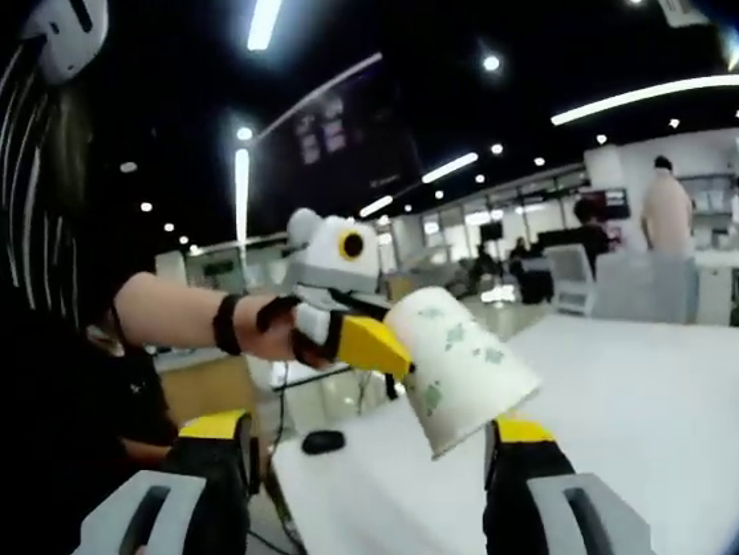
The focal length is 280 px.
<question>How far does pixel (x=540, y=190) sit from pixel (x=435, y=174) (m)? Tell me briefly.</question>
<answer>Close to 2.31 meters.</answer>
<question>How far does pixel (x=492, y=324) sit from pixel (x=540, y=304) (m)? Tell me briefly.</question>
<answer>Close to 1.01 meters.</answer>
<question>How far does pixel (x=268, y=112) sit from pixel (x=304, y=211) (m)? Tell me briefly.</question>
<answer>Close to 2.91 meters.</answer>
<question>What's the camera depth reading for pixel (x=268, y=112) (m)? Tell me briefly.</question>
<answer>It's roughly 2.44 meters from the lens.</answer>
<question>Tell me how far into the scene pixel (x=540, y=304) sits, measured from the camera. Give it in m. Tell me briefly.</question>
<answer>Pixel (x=540, y=304) sits about 4.00 meters away.</answer>
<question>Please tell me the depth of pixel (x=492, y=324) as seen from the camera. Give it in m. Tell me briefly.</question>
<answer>Around 3.88 meters.</answer>
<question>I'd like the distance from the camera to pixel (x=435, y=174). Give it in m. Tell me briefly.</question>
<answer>Approximately 4.80 meters.</answer>
